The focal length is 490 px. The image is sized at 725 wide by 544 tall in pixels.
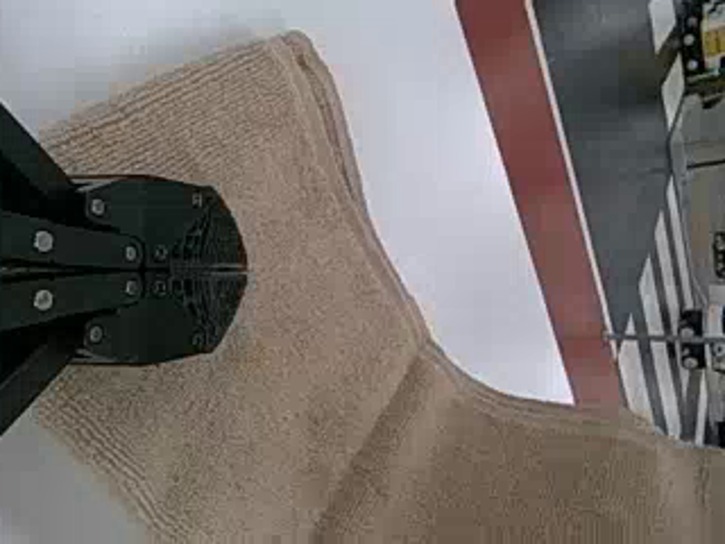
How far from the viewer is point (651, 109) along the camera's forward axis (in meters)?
4.969

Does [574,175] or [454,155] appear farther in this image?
[574,175]

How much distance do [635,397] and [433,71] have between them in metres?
4.238

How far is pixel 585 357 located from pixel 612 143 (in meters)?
1.831

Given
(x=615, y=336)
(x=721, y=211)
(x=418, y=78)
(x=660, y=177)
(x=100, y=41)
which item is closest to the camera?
(x=100, y=41)

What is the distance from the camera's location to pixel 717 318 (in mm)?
5141

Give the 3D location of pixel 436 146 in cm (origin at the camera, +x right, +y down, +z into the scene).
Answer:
(5.4, -9.2, 35.3)

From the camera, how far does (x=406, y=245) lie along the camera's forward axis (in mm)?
323

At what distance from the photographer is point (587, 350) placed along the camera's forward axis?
2986mm

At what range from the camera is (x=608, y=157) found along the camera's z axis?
3.606m

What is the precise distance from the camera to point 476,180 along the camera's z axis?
39.3 cm

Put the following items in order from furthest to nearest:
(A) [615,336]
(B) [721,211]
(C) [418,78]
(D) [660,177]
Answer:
(B) [721,211] > (D) [660,177] > (A) [615,336] > (C) [418,78]

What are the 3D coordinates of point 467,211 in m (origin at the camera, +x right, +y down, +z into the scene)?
(0.084, -0.047, 0.381)

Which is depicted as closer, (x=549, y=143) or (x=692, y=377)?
(x=549, y=143)

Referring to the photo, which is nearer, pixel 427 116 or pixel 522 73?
pixel 427 116

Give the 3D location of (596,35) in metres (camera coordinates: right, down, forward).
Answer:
(1.777, -1.800, 3.533)

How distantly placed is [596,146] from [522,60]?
1278mm

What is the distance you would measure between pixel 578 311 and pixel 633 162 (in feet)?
6.972

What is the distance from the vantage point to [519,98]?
7.862 feet

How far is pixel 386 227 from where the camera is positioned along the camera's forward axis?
31.1 centimetres

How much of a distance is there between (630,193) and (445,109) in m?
4.401

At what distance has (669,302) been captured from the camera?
4.997m

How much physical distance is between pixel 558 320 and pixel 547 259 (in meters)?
0.353
